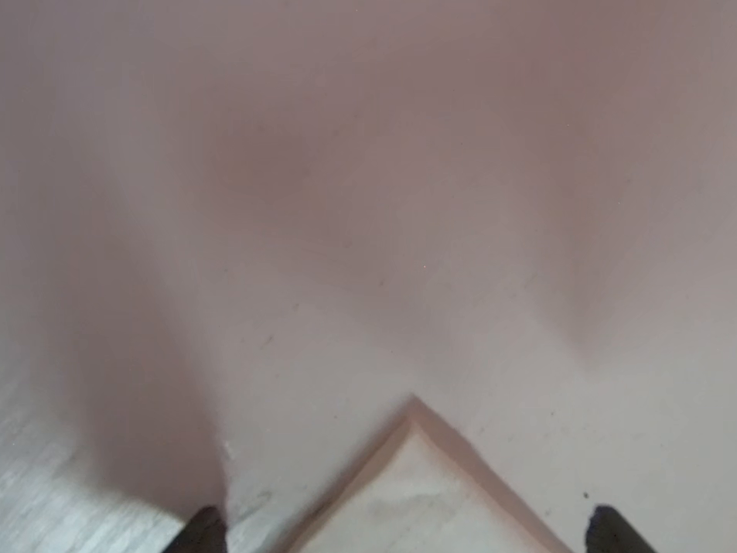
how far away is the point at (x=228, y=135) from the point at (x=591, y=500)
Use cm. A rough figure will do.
12
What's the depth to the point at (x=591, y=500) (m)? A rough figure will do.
0.13
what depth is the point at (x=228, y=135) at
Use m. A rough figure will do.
0.08
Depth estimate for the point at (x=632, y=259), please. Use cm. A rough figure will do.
11
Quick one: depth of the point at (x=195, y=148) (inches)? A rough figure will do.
3
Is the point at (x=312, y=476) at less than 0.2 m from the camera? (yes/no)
Yes
